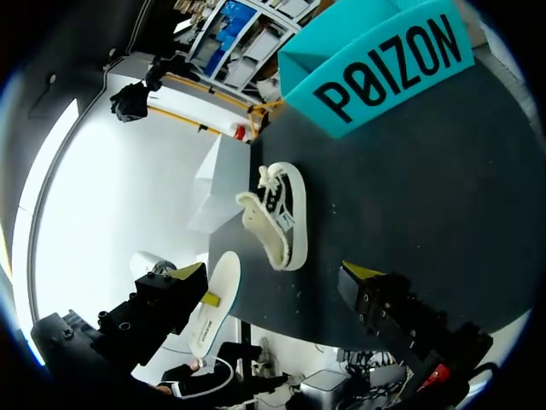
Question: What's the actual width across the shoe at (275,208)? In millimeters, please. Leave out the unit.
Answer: 137

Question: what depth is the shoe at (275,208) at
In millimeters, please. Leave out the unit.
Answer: 354

